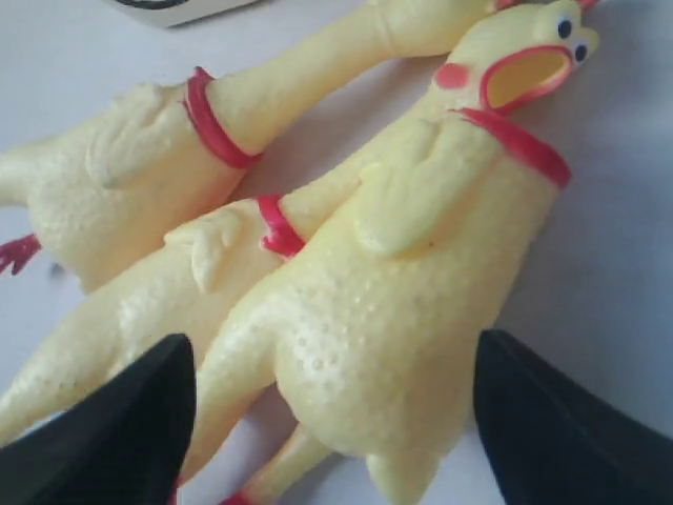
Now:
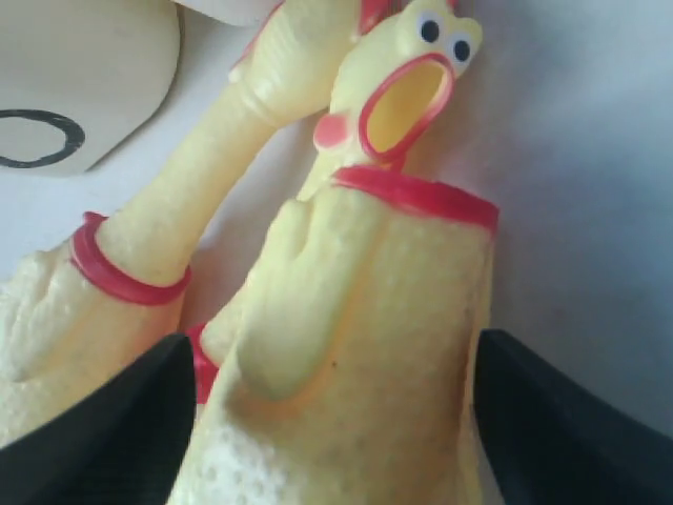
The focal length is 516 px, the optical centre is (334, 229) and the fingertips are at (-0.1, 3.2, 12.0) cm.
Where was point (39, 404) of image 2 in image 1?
[114, 213]
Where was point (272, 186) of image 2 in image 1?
[354, 103]
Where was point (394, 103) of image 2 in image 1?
[512, 73]
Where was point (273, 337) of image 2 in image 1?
[393, 212]
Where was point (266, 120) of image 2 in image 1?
[387, 47]
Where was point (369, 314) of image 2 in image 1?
[467, 219]
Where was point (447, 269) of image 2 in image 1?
[529, 209]
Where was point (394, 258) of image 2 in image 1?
[497, 187]
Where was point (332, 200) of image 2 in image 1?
[461, 129]
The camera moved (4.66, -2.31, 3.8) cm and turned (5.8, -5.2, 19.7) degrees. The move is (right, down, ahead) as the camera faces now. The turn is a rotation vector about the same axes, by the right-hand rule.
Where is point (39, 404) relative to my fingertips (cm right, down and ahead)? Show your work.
Same point in image 1: (114, 213)
Lens distortion: small
Without the rotation = (114, 213) rotated by (-5.8, 5.2, -19.7) degrees = (181, 330)
Disparity in x = 181 − 39 = 142 px
Pixels from centre = 181 − 334 = -153 px
Depth = (focal length × move right − pixels from centre × move ahead) ÷ disparity = (516 × 4.66 − (-153) × 3.8) ÷ 142 = (2404.56 − (-581.4)) ÷ 142 = 2985.96 ÷ 142 = 21.0 cm
Right of the camera ≈ -11.9 cm
Down from the camera ≈ 7.0 cm
Offset = (right, down, depth) − fingertips = (-11.9, 7.0, 21.0) − (-0.1, 3.2, 12.0) = (-11.8, 3.8, 9.0) cm
Is that point where the fingertips would close? no
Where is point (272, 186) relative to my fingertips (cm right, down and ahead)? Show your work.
Same point in image 1: (354, 103)
Lens distortion: small
Without the rotation = (354, 103) rotated by (-5.8, 5.2, -19.7) degrees = (365, 149)
Disparity in x = 365 − 272 = 93 px
Pixels from centre = 365 − 334 = 31 px
Depth = (focal length × move right − pixels from centre × move ahead) ÷ disparity = (516 × 4.66 − 31 × 3.8) ÷ 93 = (2404.56 − 117.8) ÷ 93 = 2286.76 ÷ 93 = 24.6 cm
Right of the camera = (x − centre x) × depth ÷ focal length = (272 − 334) × 24.6 ÷ 516 = -3.0 cm
Down from the camera = (y − centre y) × depth ÷ focal length = (186 − 229) × 24.6 ÷ 516 = -2.0 cm
Offset = (right, down, depth) − fingertips = (-3.0, -2.0, 24.6) − (-0.1, 3.2, 12.0) = (-2.9, -5.2, 12.6) cm
Is that point where the fingertips would close? no
